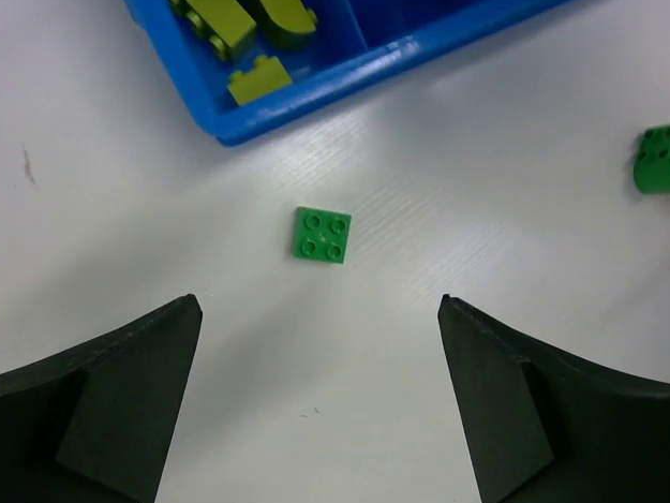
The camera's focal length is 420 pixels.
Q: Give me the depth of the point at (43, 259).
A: 0.247 m
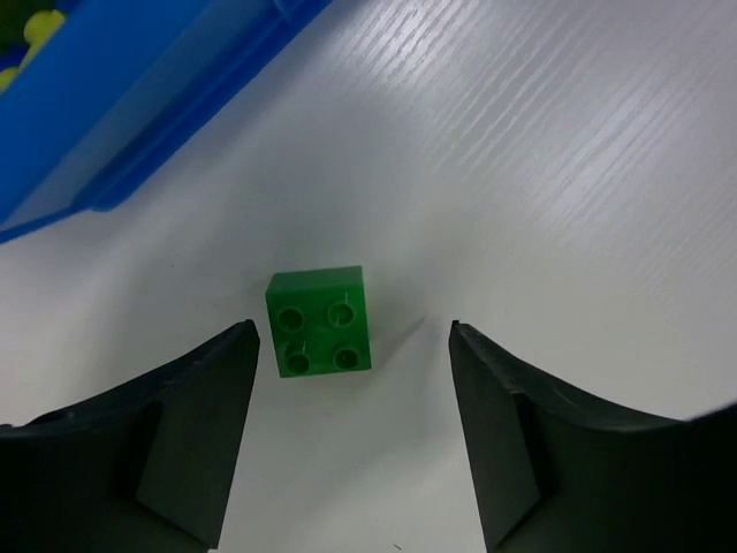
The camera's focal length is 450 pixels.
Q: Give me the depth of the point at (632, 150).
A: 0.149 m
